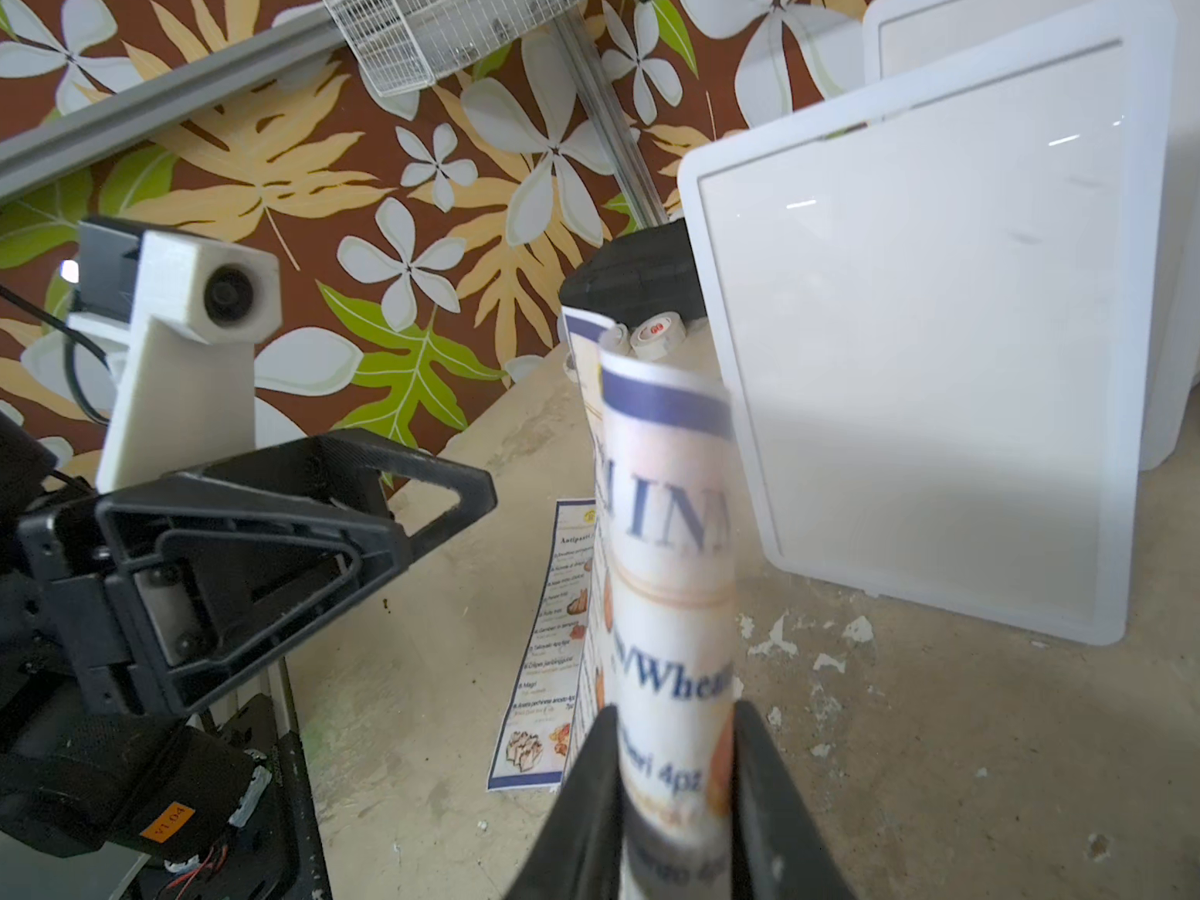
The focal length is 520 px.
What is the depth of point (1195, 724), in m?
0.19
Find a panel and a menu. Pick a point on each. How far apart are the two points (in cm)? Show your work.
Panel: at (929, 375), depth ≈ 21.3 cm
Menu: at (668, 582), depth ≈ 6.8 cm
Difference in the image plane ≈ 11.4 cm
Depth difference = 21.3 - 6.8 = 14.5 cm
Distance = √(difference in the image plane² + depth difference²) = √(11.4² + 14.5²) = 18.4 cm
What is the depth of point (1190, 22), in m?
0.18
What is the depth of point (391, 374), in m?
0.67
